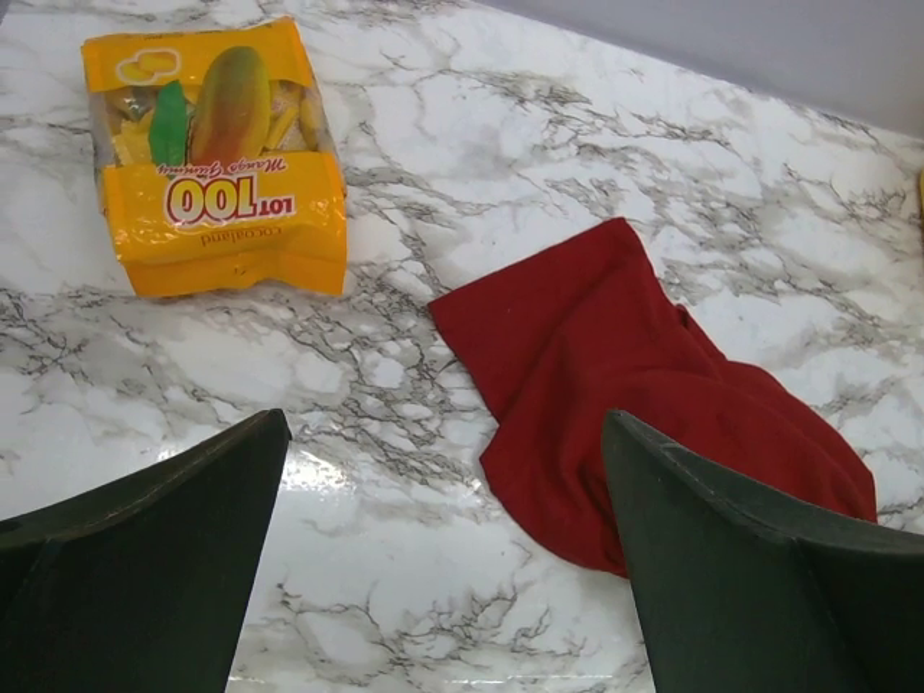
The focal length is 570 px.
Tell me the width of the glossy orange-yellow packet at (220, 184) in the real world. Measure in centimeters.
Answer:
Just about 13.0 centimeters.
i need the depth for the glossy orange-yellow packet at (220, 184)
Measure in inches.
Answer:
Looks like 12.5 inches.
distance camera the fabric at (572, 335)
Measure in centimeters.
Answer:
Around 40.2 centimeters.
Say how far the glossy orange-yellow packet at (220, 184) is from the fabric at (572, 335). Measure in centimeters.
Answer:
Approximately 24.5 centimeters.
